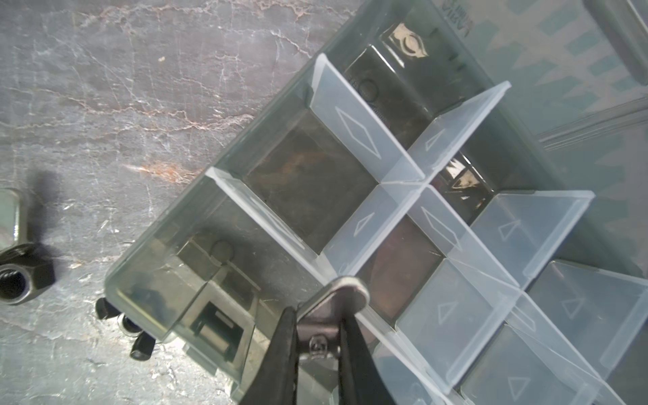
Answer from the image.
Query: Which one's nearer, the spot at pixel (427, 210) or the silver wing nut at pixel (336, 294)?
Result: The silver wing nut at pixel (336, 294) is in front.
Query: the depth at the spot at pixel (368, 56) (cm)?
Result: I'd estimate 15.6 centimeters.
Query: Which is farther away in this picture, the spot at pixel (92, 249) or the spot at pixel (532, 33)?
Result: It would be the spot at pixel (532, 33).
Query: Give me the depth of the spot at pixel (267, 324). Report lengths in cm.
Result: About 15.0 centimeters from the camera.
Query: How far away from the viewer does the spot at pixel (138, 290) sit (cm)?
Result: 10.3 centimeters.
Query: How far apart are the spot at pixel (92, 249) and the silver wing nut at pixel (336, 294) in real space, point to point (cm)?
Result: I'd say 15.3 centimeters.
